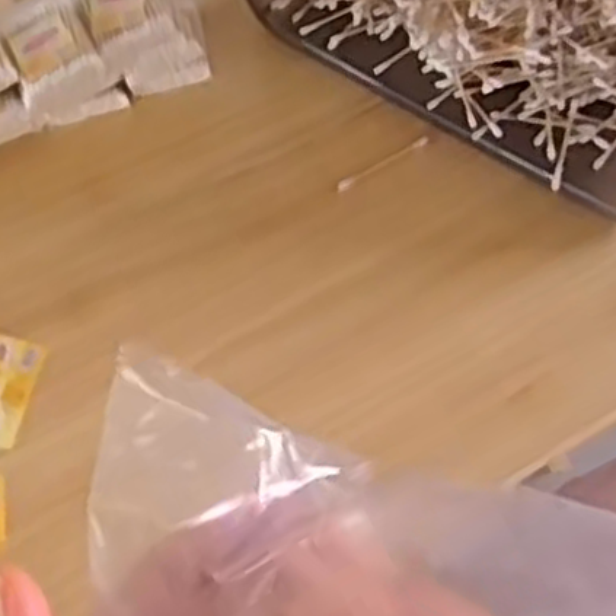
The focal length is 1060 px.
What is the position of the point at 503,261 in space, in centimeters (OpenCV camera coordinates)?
(12.6, -3.0, 68.4)

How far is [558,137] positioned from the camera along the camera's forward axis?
714mm

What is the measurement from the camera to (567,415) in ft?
2.175

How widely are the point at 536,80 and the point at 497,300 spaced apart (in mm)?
166

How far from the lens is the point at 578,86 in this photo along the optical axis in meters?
0.721

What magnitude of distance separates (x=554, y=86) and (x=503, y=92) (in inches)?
1.41

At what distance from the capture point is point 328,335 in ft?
2.226

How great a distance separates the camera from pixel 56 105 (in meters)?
0.725

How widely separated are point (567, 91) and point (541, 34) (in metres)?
0.046

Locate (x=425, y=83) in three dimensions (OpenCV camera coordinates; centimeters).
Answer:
(8.5, -16.1, 75.0)

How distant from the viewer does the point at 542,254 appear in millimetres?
684

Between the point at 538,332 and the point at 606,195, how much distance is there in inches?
4.08

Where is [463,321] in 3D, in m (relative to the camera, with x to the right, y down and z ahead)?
(0.099, 0.008, 0.678)

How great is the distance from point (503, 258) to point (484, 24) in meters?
0.171

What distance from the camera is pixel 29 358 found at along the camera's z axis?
0.683 metres

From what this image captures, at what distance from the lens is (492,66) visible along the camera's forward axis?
73.9 cm

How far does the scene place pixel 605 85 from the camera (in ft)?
2.340

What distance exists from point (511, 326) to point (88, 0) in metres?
0.365
